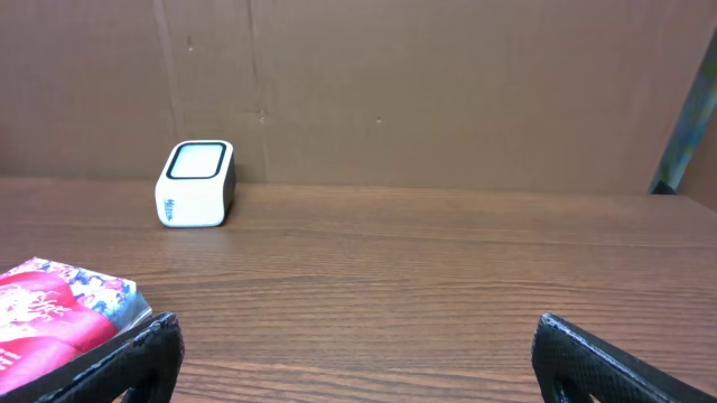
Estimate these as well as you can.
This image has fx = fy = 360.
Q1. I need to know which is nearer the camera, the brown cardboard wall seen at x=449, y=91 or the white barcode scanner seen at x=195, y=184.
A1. the white barcode scanner

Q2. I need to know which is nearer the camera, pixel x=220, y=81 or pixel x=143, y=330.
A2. pixel x=143, y=330

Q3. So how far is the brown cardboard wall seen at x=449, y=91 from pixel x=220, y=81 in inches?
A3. about 14.4 inches

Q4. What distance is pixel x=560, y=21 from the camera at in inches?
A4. about 20.6 inches

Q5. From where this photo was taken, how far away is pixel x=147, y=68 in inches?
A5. about 22.7 inches

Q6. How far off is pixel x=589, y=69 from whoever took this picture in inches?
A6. about 21.6 inches

